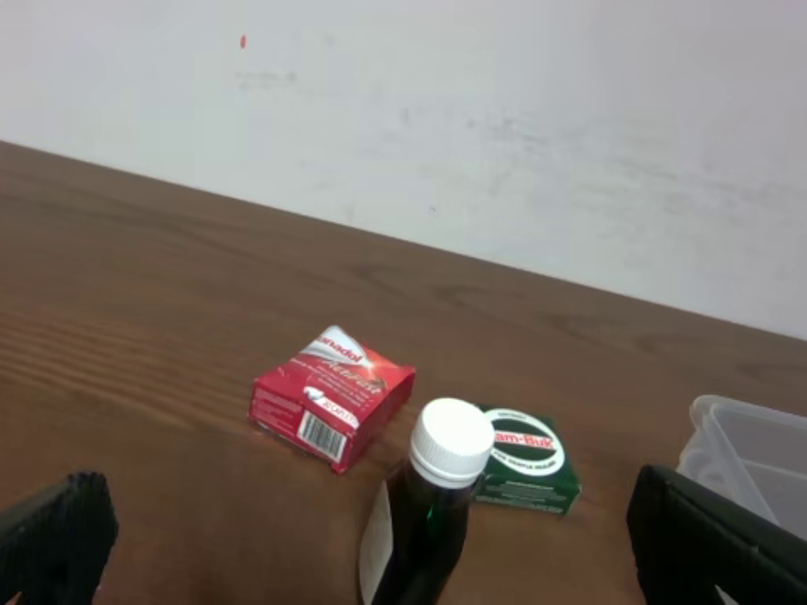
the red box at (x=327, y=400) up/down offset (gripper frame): Down by 12cm.
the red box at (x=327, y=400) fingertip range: 22cm.
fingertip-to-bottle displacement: Right by 2cm, down by 10cm, forward by 8cm.
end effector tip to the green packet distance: 25cm.
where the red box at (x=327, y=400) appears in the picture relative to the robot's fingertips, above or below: Above.
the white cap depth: 20cm.
